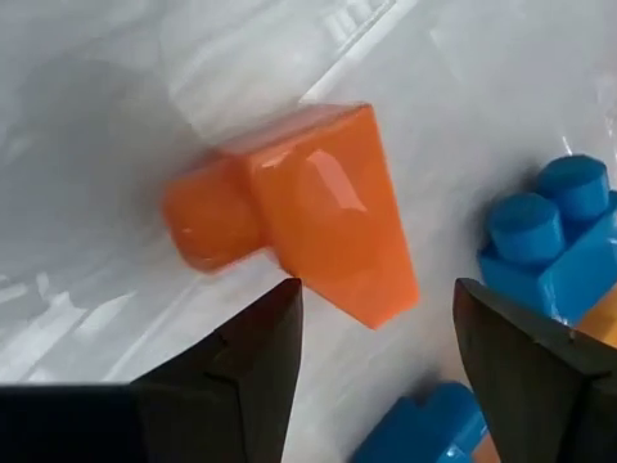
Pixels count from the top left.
Q1. Would the loose orange block located at <310, 212> need a longer hook than the blue block located at <561, 251> to pull it in to the camera?
A1. No.

Q2. If the blue block located at <561, 251> slid steadily leftward across the picture while the loose orange block located at <310, 212> stayed put, would their side-to-side gap shrink at first?
A2. Yes.

Q3. If a divider were set up midway between the blue block located at <561, 251> and the loose orange block located at <310, 212>, which compartment would the blue block located at <561, 251> end up in, from the camera's view: right or left?
A3. Right.

